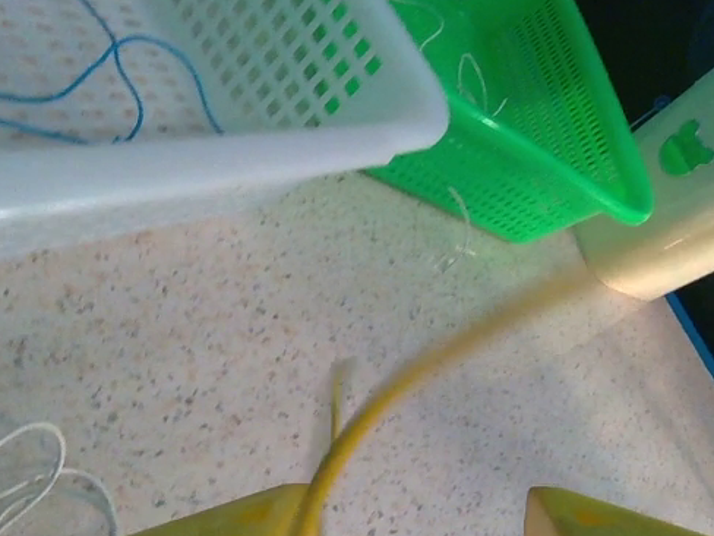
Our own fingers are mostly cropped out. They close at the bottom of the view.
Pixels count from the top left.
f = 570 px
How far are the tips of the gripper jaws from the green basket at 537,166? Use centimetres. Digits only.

27

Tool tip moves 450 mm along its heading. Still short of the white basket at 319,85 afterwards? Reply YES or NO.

NO

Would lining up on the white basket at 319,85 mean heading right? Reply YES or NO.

NO

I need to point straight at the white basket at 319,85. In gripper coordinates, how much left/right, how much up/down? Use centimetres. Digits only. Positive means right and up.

-5, 4

